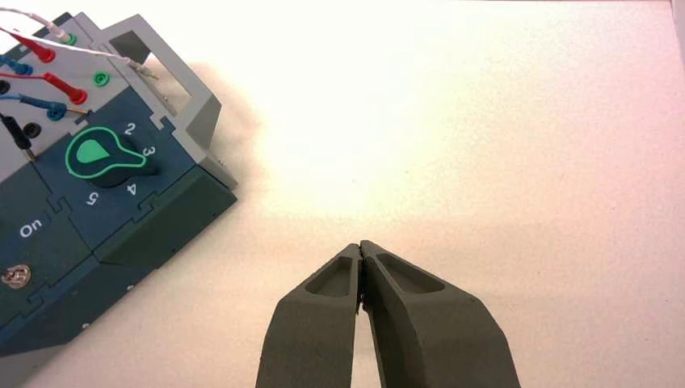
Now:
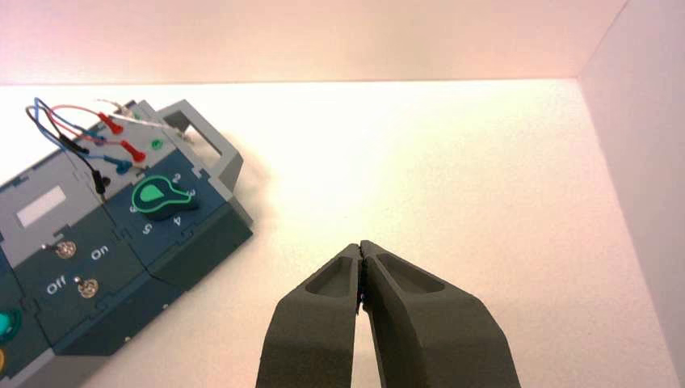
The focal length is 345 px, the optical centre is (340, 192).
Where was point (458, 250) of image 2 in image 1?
[493, 228]
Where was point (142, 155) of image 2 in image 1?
[82, 94]
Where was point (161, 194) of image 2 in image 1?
[105, 153]
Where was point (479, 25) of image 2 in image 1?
out of view
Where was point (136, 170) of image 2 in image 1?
[75, 115]
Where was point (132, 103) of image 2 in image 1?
[66, 17]
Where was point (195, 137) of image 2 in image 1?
[157, 69]
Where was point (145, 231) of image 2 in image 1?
[90, 201]
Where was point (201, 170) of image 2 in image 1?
[163, 119]
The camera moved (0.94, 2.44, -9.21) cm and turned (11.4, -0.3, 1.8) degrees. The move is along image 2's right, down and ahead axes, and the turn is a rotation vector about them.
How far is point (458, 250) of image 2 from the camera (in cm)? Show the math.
In image 1: (493, 228)
Lens distortion: small
Without the rotation = (493, 228) rotated by (-11.4, 0.3, -1.8) degrees = (504, 295)
Disparity in x = 504 - 458 = 46 px
Pixels from centre = 504 - 340 = 164 px
Depth = (focal length · move right - pixels from centre · move ahead) / disparity = (345 · 0.94 - 164 · (-9.21)) / 46 = (324.3 - (-1510.44)) / 46 = 1834.74 / 46 = 39.9 cm
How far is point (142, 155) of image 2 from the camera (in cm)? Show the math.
In image 1: (82, 94)
Lens distortion: small
Without the rotation = (82, 94) rotated by (-11.4, 0.3, -1.8) degrees = (91, 173)
Disparity in x = 91 - 142 = -51 px
Pixels from centre = 91 - 340 = -249 px
Depth = (focal length · move right - pixels from centre · move ahead) / disparity = (345 · 0.94 - (-249) · (-9.21)) / (-51) = (324.3 - 2293.29) / (-51) = -1968.99 / (-51) = 38.6 cm
